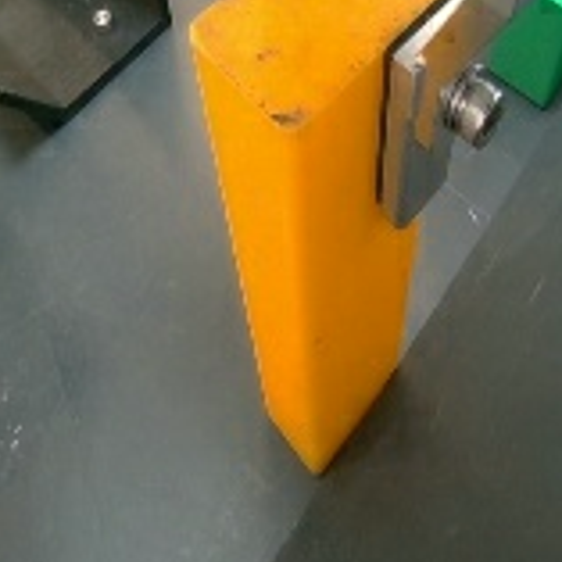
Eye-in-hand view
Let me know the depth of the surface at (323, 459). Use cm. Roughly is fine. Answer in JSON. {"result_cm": 22}
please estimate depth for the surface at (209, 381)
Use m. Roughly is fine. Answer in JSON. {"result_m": 0.25}
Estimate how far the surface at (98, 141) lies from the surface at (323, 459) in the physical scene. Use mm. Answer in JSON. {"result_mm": 181}
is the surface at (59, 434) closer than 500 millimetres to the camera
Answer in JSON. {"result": true}
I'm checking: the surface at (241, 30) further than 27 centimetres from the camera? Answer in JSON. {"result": false}
